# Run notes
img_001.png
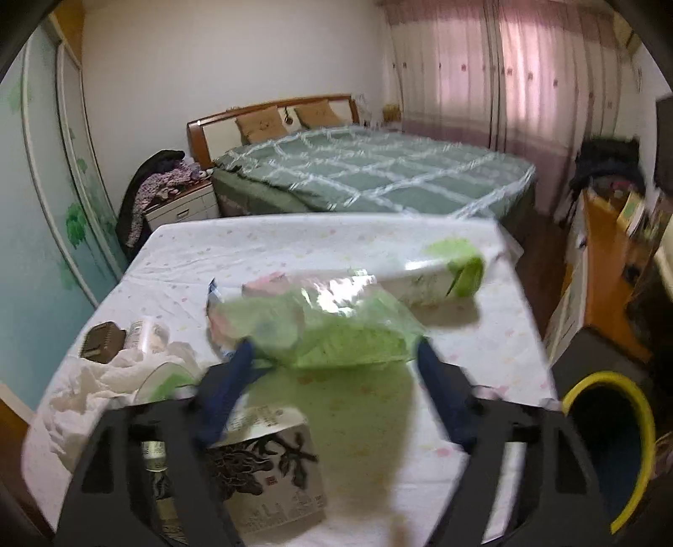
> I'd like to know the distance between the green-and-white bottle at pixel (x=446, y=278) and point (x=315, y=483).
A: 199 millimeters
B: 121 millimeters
A
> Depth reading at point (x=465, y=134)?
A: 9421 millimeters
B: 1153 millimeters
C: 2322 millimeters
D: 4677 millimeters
C
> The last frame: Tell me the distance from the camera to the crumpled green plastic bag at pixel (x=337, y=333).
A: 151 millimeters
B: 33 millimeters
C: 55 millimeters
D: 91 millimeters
A
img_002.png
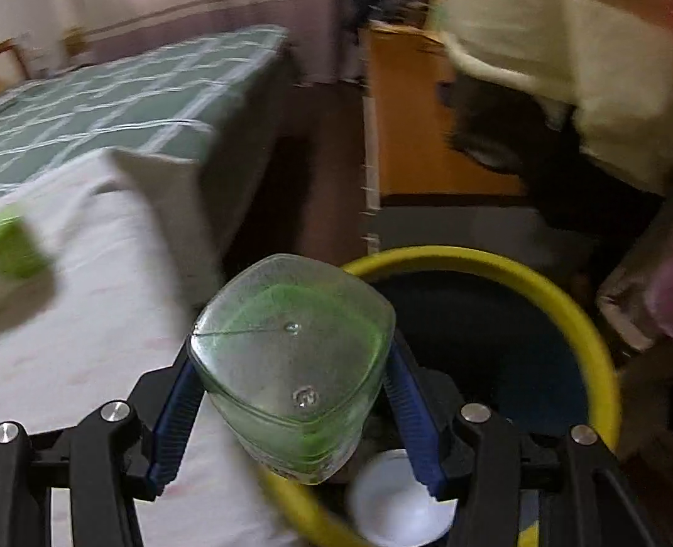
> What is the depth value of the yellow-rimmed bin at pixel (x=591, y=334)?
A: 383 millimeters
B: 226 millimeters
B
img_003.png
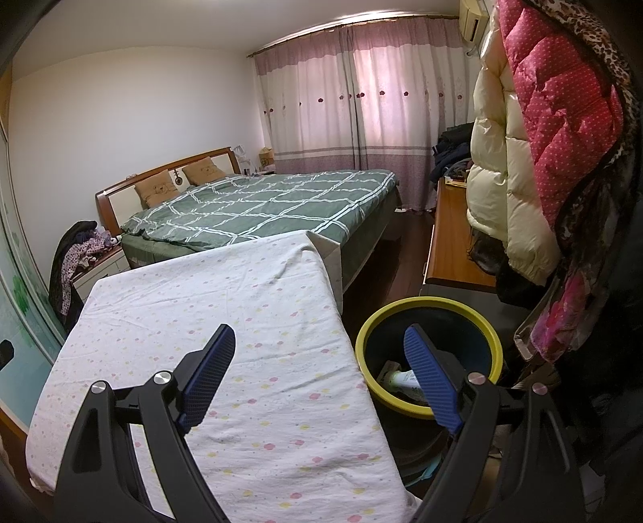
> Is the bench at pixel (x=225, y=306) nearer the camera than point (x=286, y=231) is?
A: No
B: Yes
B
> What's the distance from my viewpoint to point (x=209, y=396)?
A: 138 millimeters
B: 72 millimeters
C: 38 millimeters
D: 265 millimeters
B
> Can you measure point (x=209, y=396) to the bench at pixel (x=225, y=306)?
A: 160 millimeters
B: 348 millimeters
B
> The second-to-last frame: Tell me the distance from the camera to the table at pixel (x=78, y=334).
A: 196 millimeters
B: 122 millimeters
A
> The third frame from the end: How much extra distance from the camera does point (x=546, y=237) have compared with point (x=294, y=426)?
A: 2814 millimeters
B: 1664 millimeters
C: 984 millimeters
B
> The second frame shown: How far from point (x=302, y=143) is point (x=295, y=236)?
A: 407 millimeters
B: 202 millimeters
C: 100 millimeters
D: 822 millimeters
D
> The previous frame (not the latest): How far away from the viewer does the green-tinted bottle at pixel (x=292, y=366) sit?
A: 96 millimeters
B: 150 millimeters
A
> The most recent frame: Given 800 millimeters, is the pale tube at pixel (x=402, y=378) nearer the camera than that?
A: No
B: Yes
B
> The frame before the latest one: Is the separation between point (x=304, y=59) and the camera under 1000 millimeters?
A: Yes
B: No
B
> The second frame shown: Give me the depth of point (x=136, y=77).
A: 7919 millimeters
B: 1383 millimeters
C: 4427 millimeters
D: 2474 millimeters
B
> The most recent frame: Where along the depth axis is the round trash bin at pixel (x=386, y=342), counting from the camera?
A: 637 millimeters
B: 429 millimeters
B
